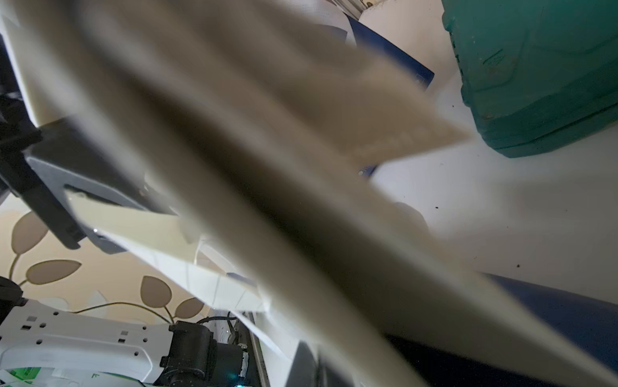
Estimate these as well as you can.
the camera and the spot at pixel <497, 69> more than 0.1 m apart? Answer: Yes.
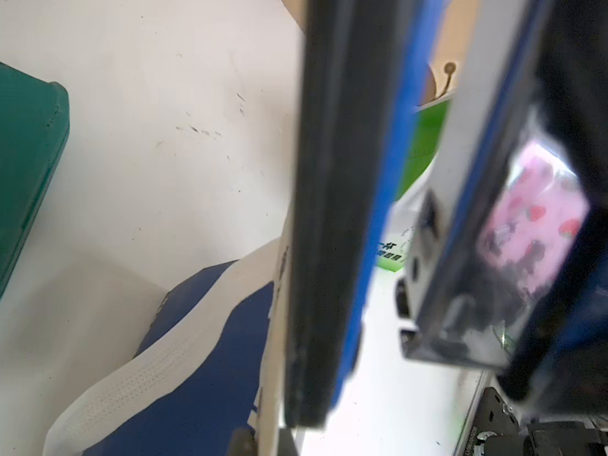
the camera and the spot at pixel <14, 415> more than 0.45 m apart? Answer: No.
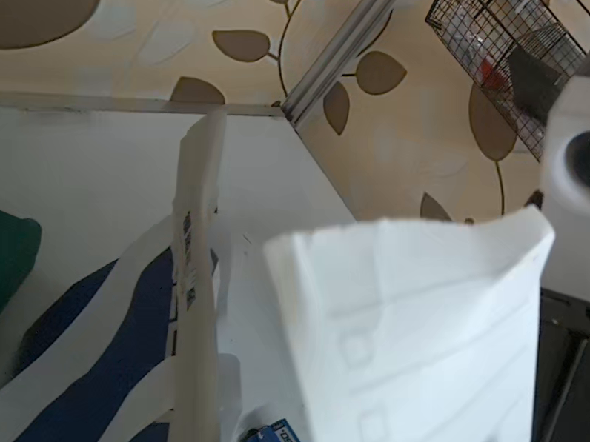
the camera and the spot at pixel <182, 47> more than 0.3 m apart? Answer: Yes.
